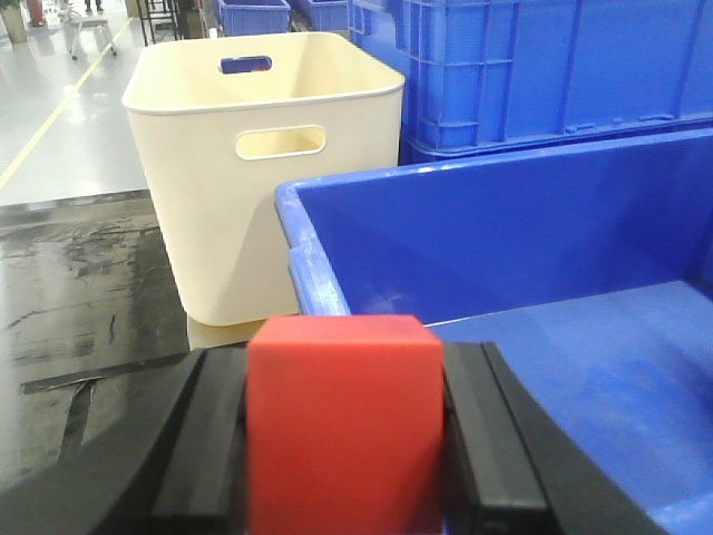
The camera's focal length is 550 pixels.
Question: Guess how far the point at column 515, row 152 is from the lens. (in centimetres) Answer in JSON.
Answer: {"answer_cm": 50.4}

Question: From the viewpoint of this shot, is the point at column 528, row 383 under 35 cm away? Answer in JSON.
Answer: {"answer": false}

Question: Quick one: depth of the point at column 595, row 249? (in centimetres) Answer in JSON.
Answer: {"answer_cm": 55.5}

